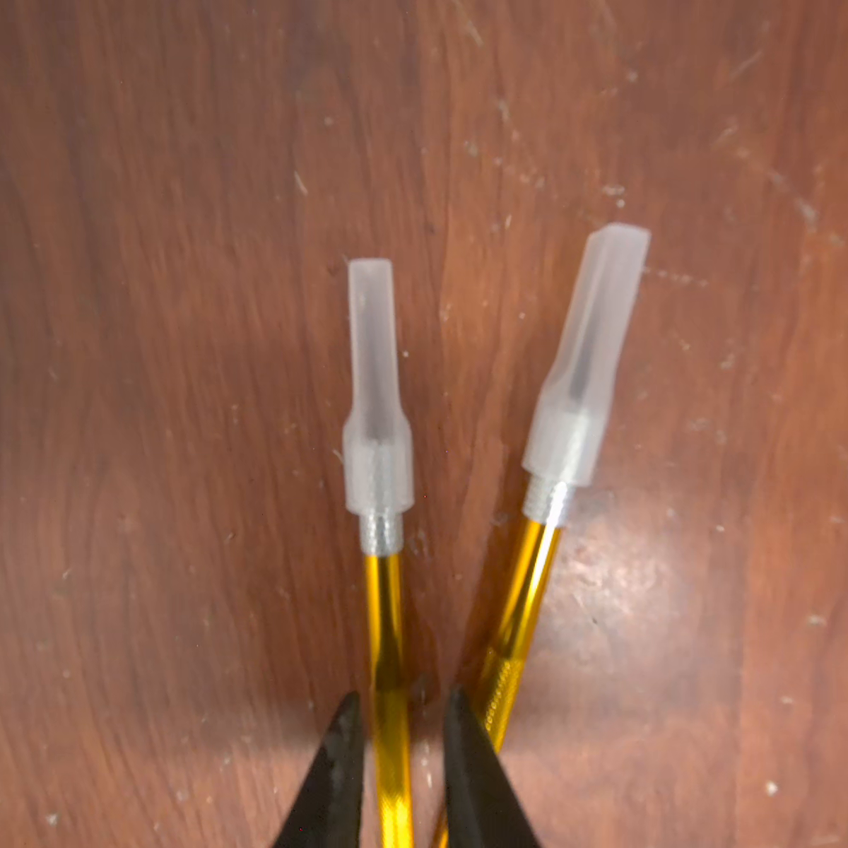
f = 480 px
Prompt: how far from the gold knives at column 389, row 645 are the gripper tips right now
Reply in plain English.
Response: The gold knives at column 389, row 645 sits 1 cm from the gripper's fingertips.

